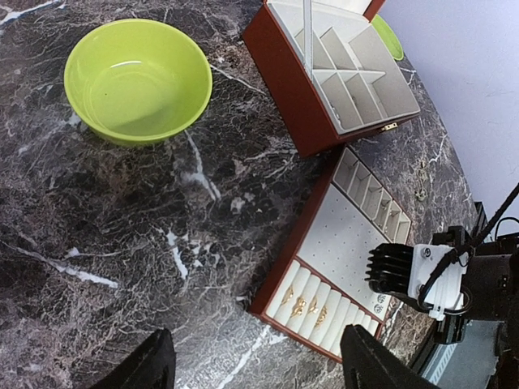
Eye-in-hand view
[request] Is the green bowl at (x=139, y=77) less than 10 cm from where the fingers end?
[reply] No.
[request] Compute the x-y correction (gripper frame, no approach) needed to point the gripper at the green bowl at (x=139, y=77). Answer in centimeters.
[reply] 10.2 cm to the left, 9.4 cm up.
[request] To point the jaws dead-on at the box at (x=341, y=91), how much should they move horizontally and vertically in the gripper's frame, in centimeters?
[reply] 10.6 cm to the right, 7.7 cm up.
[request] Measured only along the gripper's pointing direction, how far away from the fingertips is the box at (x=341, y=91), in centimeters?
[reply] 27.7 cm.
